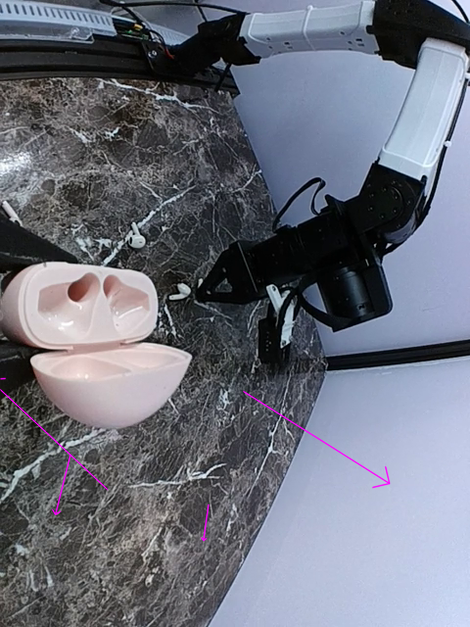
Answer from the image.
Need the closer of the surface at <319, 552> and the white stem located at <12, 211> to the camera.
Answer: The white stem located at <12, 211>
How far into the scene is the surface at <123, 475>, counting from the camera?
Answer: 0.296 m
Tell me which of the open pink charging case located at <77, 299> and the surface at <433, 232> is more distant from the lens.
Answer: The surface at <433, 232>
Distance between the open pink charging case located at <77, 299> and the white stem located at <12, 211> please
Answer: 0.231 m
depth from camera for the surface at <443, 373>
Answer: 0.676 m
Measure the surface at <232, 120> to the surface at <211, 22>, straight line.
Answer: 0.228 m
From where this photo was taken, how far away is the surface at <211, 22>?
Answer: 0.390 m
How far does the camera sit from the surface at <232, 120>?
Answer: 0.606 m
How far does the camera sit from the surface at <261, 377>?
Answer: 0.549 m
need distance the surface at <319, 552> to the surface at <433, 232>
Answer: 0.658 m
